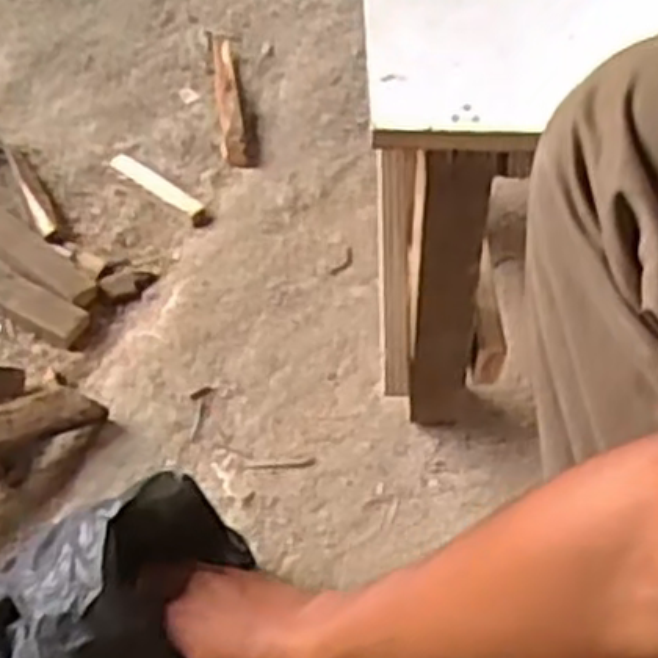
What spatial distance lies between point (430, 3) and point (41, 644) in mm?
435

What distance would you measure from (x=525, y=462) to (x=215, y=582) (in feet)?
0.903

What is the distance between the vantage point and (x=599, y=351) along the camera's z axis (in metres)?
0.446

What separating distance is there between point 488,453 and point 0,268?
414 mm

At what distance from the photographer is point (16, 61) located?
1.043 metres

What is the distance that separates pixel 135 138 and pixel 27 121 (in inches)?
3.91

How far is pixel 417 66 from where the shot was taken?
24.88 inches

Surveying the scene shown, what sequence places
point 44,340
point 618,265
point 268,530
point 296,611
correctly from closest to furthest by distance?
point 618,265 < point 296,611 < point 268,530 < point 44,340

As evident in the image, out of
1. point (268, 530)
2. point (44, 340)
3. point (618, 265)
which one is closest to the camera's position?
point (618, 265)

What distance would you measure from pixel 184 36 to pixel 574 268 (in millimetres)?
718

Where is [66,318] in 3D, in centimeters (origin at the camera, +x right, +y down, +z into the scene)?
(-20.6, -0.7, 85.2)

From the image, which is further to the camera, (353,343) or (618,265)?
(353,343)

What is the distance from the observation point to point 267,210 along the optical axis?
3.024ft

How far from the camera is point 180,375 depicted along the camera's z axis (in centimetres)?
82.3

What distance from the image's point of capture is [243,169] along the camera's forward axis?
955 millimetres

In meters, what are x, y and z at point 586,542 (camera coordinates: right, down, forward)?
(0.094, 0.078, 0.393)

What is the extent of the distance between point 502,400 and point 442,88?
288mm

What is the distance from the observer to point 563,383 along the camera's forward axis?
0.476m

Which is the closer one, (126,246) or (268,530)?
(268,530)

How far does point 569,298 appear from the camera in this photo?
454 mm

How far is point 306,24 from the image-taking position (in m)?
1.087

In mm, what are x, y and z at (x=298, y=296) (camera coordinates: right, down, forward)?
(-25, -25, 873)
